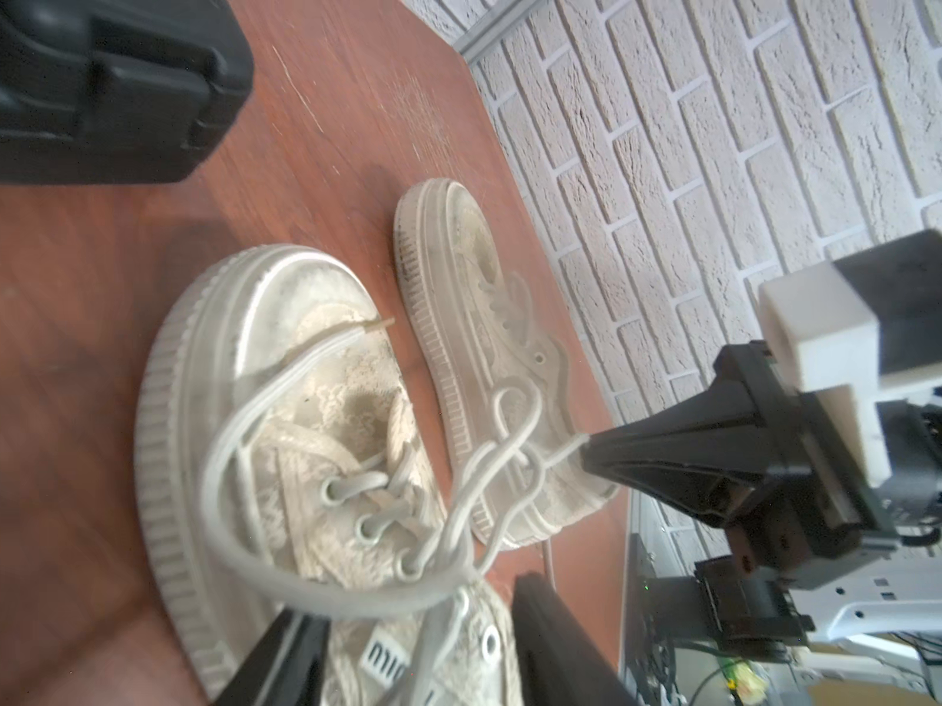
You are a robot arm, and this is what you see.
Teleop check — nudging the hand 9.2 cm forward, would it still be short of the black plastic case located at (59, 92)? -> no
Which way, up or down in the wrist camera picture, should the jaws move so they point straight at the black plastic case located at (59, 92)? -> up
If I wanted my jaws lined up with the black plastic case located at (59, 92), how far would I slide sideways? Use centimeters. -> 8.7 cm left
